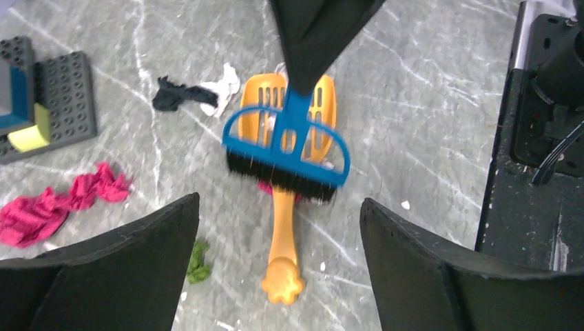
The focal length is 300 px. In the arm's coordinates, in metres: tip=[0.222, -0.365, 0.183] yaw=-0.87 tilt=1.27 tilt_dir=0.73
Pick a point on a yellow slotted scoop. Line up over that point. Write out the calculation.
Yellow slotted scoop: pixel (264, 89)
Going straight down, the gripper lands at: (299, 245)
Error right in the image ≈ -0.039 m
Error up in the image ≈ 0.171 m
Image right, in the arm's axes = (cos(yaw), sin(yaw)) = (cos(-0.87), sin(-0.87)) = (0.645, -0.764)
Image up, in the arm's axes = (-sin(yaw), cos(yaw)) = (0.764, 0.645)
Move = error right * image right + error up * image up = -0.039 * (0.645, -0.764) + 0.171 * (0.764, 0.645) = (0.105, 0.140) m
New position = tip + move = (0.222, -0.365) + (0.105, 0.140) = (0.327, -0.225) m
Length of the move = sqrt(0.105^2 + 0.140^2) = 0.175 m
Lined up to begin with (within 0.02 m)? 0.175 >= 0.02, so no
